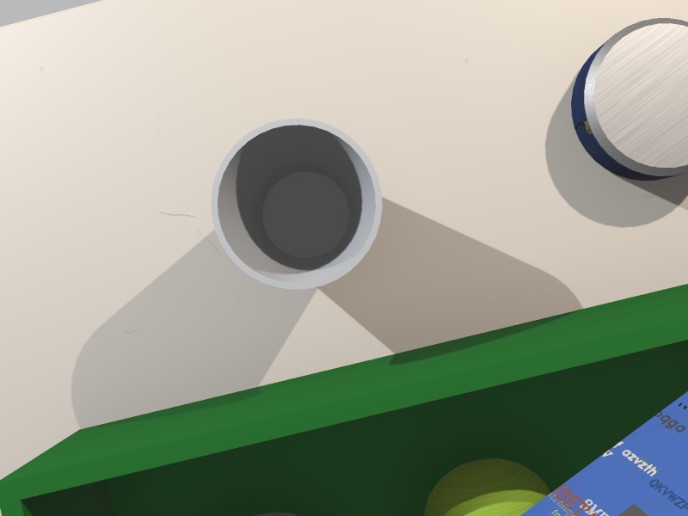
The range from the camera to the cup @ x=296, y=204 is 49.1 cm.
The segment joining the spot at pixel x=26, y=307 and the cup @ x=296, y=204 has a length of 16.6 cm.
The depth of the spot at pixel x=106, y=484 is 49.0 cm.
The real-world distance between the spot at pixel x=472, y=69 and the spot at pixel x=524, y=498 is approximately 23.7 cm.
